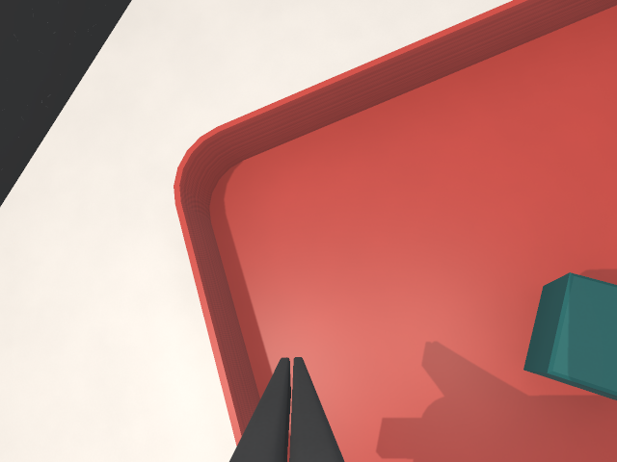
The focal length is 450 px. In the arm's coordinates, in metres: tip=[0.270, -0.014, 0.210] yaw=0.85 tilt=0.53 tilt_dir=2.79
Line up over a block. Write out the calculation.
Block: at (576, 334)
Going straight down, the gripper lands at: (349, 365)
Gap right in the picture ≈ 0.094 m
Gap up in the picture ≈ 0.011 m
Picture right, in the arm's axes = (cos(yaw), sin(yaw)) = (cos(0.85), sin(0.85)) = (0.660, 0.751)
Picture up, in the arm's axes = (-sin(yaw), cos(yaw)) = (-0.751, 0.660)
Move = gap right × picture right + gap up × picture up = 0.094 × (0.660, 0.751) + 0.011 × (-0.751, 0.660) = (0.054, 0.078) m
New position = tip + move = (0.270, -0.014) + (0.054, 0.078) = (0.324, 0.064) m
Length of the move = √(0.054² + 0.078²) = 0.095 m
Already lined up (within 0.02 m)? 0.095 ≥ 0.02, so no
